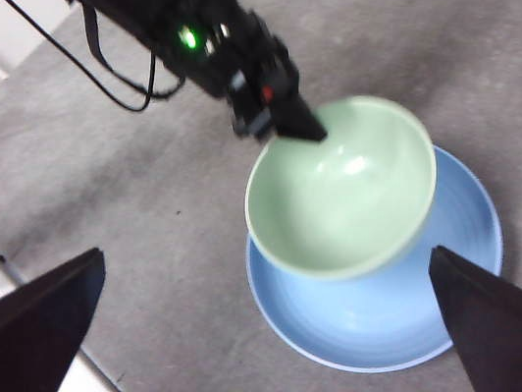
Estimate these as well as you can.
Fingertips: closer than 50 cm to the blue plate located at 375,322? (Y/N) Y
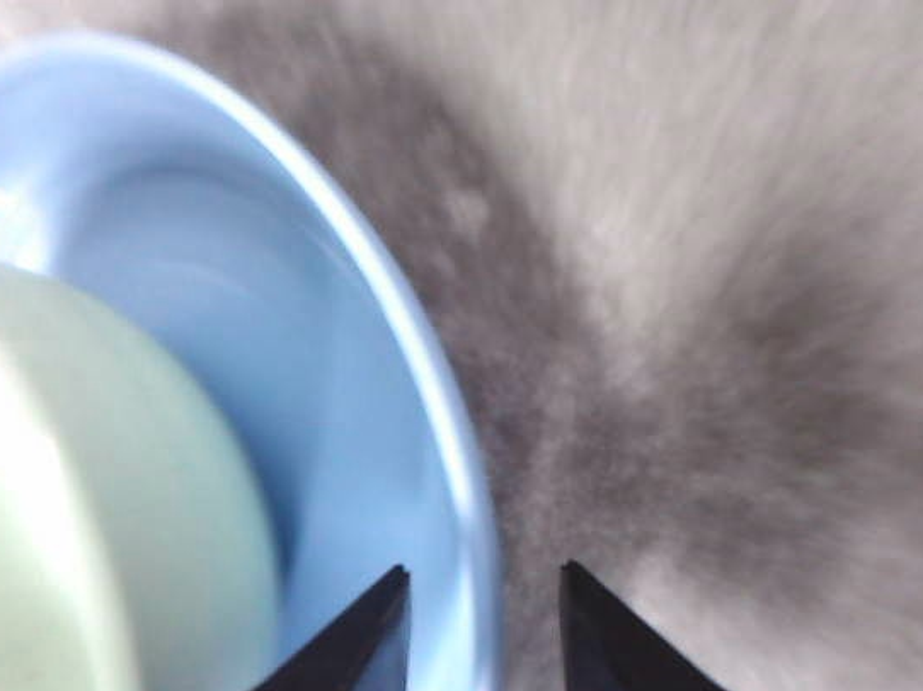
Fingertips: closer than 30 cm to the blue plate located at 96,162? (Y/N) Y
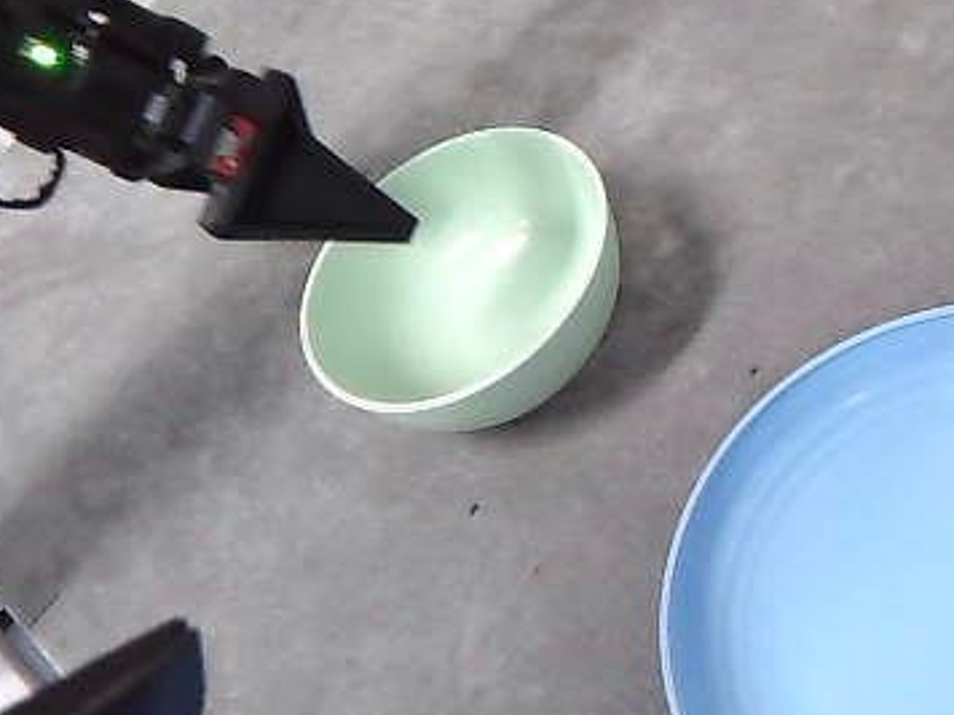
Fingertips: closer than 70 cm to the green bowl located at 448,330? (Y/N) Y
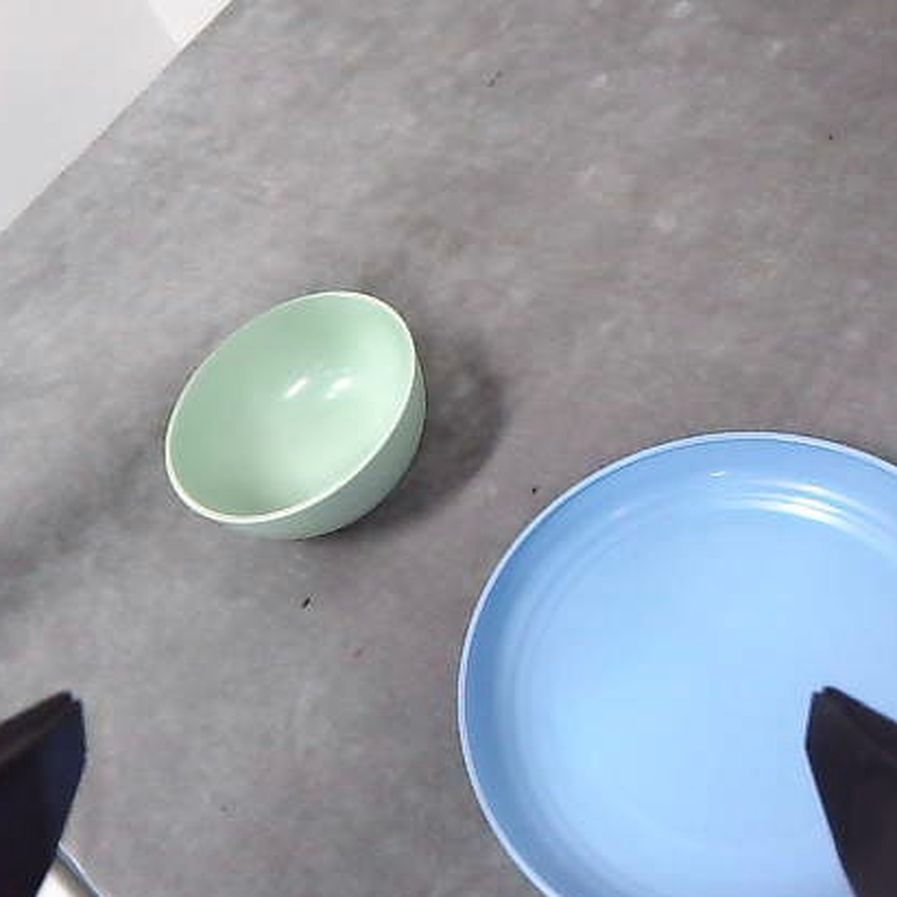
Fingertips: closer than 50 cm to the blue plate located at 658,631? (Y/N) Y
